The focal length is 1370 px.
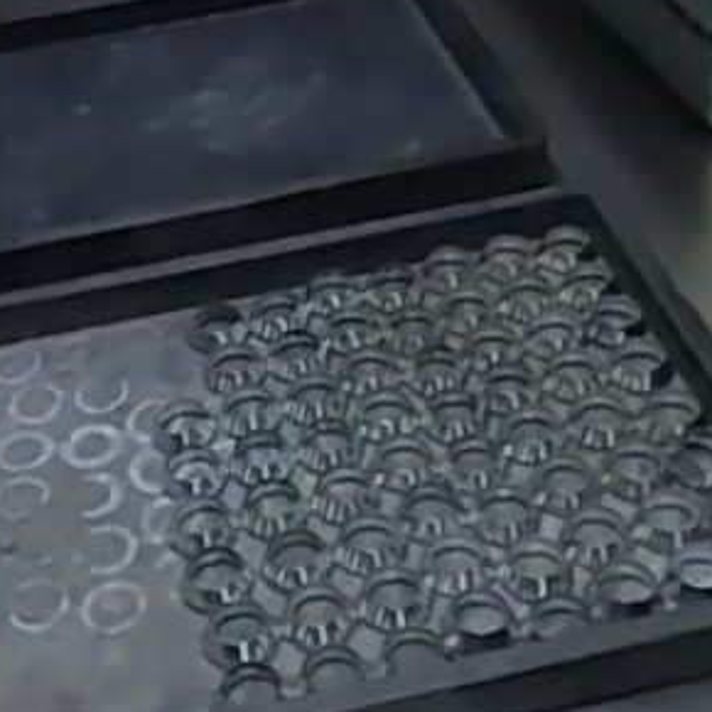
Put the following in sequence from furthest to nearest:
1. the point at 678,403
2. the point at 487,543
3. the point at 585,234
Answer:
the point at 585,234, the point at 678,403, the point at 487,543

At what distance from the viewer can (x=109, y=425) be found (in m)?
0.860

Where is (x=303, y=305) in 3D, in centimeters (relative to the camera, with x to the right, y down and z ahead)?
(-3.6, -3.4, 92.4)

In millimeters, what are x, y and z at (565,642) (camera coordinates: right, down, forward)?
(103, 140, 687)

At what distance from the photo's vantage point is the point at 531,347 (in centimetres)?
89.1

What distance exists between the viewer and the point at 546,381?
0.868m

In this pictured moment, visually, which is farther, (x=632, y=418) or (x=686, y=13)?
(x=686, y=13)

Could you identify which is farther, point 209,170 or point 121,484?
point 209,170

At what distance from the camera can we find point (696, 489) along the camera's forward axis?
0.783m

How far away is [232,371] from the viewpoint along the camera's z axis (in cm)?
88.1

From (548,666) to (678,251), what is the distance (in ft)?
1.844

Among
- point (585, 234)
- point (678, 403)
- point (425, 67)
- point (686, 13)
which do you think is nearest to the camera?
point (678, 403)

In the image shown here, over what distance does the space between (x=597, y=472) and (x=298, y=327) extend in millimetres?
224

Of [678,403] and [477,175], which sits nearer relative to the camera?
[678,403]

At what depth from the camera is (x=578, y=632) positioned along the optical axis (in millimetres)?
702

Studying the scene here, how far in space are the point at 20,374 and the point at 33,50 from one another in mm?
499

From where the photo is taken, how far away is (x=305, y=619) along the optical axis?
727mm

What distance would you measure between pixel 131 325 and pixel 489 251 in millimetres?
255

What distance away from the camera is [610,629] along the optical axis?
690 millimetres

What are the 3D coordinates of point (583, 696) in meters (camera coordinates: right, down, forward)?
(0.110, 0.165, 0.684)

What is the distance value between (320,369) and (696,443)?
23.4 cm

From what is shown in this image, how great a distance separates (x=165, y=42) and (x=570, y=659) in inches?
31.47

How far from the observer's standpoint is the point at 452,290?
93.4 centimetres
